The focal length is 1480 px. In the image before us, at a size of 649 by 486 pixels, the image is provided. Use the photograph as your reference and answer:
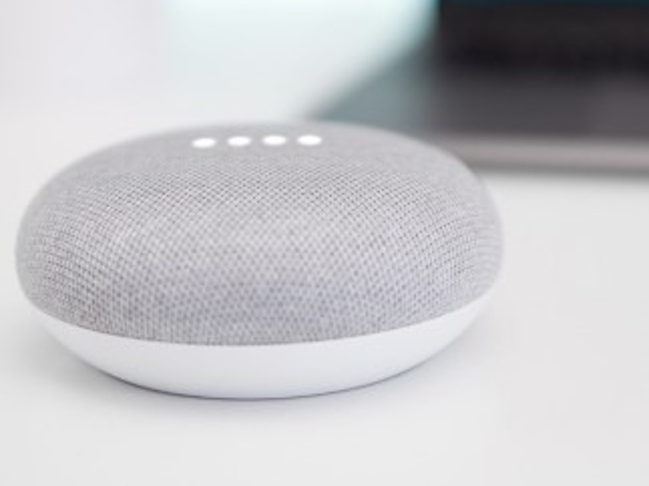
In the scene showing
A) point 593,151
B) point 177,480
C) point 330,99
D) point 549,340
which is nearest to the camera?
point 177,480

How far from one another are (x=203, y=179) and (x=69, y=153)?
10.0 inches

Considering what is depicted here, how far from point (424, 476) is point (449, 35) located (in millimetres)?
484

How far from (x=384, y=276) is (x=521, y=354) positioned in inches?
2.4

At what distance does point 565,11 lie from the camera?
0.77m

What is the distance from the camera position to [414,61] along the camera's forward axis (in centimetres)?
72

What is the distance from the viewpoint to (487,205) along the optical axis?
38 cm

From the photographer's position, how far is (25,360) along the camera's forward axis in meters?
0.39

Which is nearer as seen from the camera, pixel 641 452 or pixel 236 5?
pixel 641 452

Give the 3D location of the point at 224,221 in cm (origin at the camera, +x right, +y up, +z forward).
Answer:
(-2, 0, 35)

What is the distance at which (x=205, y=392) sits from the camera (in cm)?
36

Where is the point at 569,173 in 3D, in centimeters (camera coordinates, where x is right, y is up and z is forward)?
(9, 3, 55)

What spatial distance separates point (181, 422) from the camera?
0.35 m

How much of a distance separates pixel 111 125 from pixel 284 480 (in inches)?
14.2

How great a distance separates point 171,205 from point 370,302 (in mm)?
54

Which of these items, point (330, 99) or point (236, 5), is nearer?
point (330, 99)

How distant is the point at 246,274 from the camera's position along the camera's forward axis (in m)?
0.34

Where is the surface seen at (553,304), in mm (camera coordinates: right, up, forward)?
(65, -17, 425)

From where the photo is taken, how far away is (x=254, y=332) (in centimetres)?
34

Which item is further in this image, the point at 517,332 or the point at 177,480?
the point at 517,332

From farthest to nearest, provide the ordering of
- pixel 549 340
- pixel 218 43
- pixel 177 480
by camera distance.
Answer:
pixel 218 43 > pixel 549 340 > pixel 177 480

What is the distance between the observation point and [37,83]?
718mm

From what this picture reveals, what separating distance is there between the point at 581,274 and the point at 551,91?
211 mm
